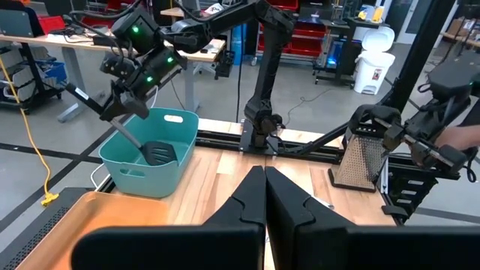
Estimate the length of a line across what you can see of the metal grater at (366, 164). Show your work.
True size ≈ 11.6 cm
Edge pixels: (343, 157), (381, 170)
Size in pixels = sqrt((381 - 343)^2 + (170 - 157)^2) = 40 px
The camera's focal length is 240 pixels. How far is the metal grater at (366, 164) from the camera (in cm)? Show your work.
Distance from the camera = focal length * true size / size in pixels = 240 * 11.6 / 40 = 69.6 cm
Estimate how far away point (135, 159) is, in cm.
71.1
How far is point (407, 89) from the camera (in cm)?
62.6
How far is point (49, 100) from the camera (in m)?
2.755
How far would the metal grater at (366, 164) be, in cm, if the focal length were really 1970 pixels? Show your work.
Distance from the camera = focal length * true size / size in pixels = 1970 * 11.6 / 40 = 571.3 cm
